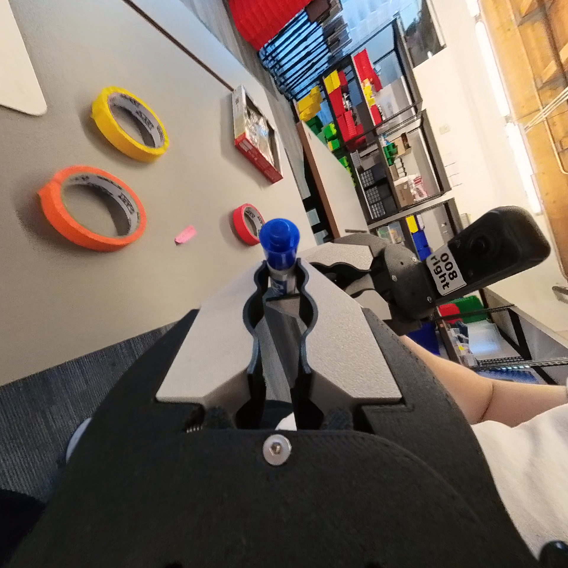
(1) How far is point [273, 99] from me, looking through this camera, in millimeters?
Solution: 3526 mm
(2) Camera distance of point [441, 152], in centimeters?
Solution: 395.2 cm
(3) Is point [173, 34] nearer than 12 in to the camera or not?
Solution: no
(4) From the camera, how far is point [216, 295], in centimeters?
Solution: 10.3 cm
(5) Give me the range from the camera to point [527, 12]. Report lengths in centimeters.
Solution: 310.8 cm
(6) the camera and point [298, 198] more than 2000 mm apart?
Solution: no
